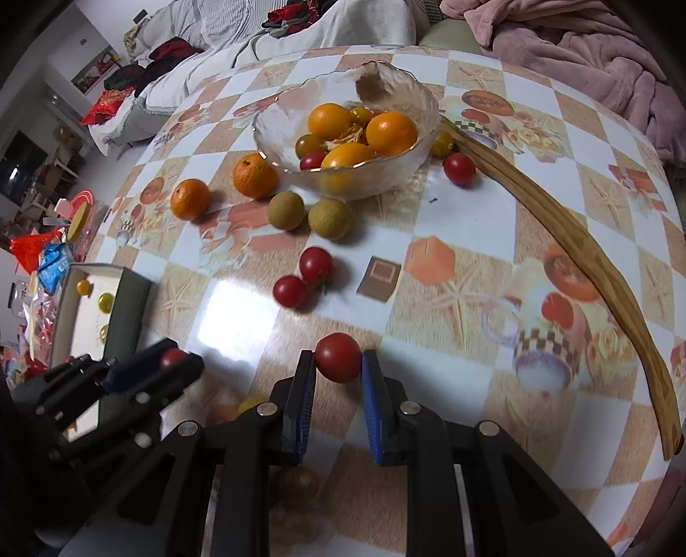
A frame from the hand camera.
The surface at (x=182, y=133) is how far from the camera?
(1) 14.6 centimetres
(2) 28.6 centimetres
(2)

At what distance from the camera does the surface at (x=251, y=92) appear?
(1) 14.1 centimetres
(2) 26.6 centimetres
(3) 7.5 centimetres
(2)

What's the z-distance of the surface at (x=459, y=241) from the camera?
(1) 8.3 centimetres
(2) 14.5 centimetres
(2)

Report the depth value at the surface at (x=240, y=382).
(1) 40.1 centimetres
(2) 24.8 centimetres
(3) 15.4 centimetres
(4) 64.7 centimetres
(3)

